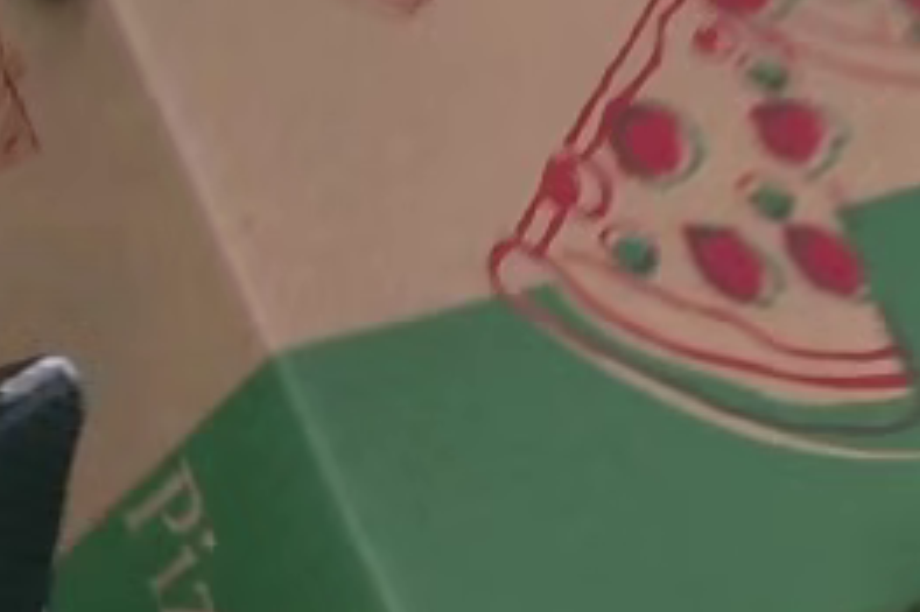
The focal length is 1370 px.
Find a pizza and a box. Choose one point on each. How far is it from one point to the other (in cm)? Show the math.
Pizza: at (683, 250), depth ≈ 14.6 cm
Box: at (543, 180), depth ≈ 14.7 cm
Difference in the image plane ≈ 1.7 cm
Depth difference = 14.7 - 14.6 = 0.1 cm
Straight-line distance = √(difference in the image plane² + depth difference²) = √(1.7² + 0.1²) = 1.7 cm
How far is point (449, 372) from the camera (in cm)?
12.8
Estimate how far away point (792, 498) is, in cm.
13.0
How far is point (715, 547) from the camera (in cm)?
12.5
